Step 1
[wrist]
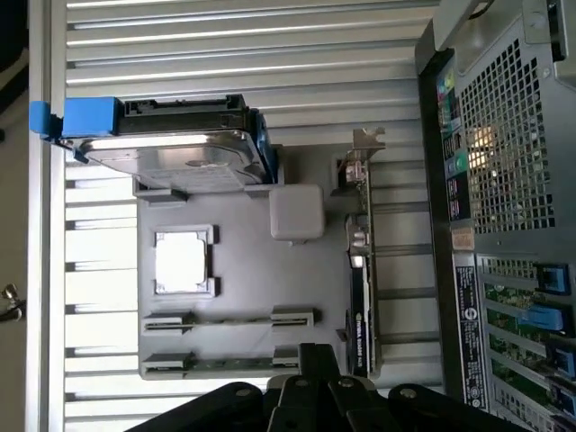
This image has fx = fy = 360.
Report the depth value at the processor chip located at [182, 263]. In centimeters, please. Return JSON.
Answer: {"result_cm": 30.9}
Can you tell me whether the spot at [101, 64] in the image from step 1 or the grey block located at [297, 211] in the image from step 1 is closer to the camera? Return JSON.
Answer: {"result": "grey block located at [297, 211] in the image from step 1"}
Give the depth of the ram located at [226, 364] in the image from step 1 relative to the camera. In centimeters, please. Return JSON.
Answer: {"result_cm": 30.5}
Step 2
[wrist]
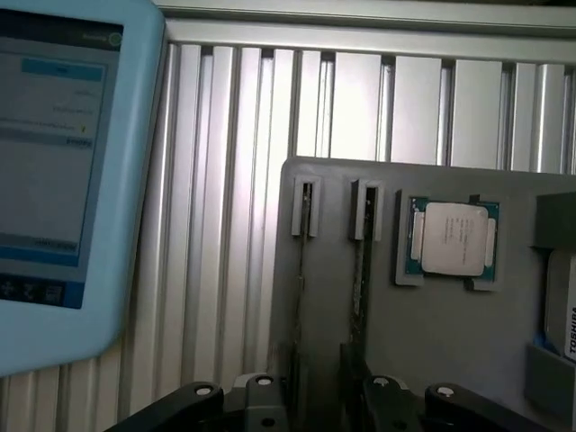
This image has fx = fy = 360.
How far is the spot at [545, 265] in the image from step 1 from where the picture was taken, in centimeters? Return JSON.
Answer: {"result_cm": 18.8}
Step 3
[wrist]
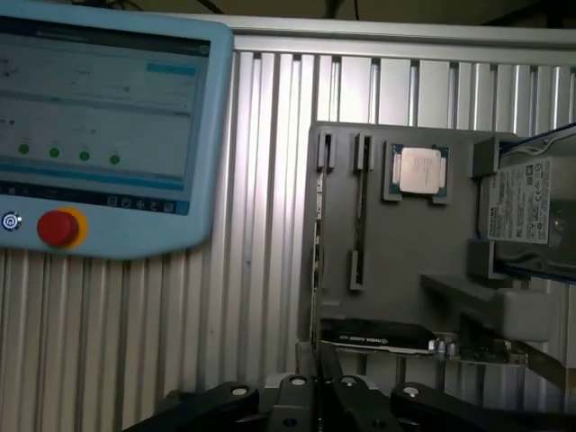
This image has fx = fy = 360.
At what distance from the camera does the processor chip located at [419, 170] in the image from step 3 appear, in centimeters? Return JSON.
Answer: {"result_cm": 33.1}
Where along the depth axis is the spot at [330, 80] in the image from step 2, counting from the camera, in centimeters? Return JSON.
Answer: {"result_cm": 23.4}
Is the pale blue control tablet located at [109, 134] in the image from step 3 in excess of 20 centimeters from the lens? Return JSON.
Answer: {"result": true}
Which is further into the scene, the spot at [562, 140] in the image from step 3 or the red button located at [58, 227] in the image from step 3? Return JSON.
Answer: {"result": "red button located at [58, 227] in the image from step 3"}
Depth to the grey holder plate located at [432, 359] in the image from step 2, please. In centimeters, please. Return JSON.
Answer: {"result_cm": 22.1}
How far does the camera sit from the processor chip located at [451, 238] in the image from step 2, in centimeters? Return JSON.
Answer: {"result_cm": 20.8}
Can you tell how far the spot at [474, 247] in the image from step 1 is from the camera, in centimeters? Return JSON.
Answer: {"result_cm": 26.9}
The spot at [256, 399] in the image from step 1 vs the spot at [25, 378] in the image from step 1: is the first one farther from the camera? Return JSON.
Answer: {"result": false}
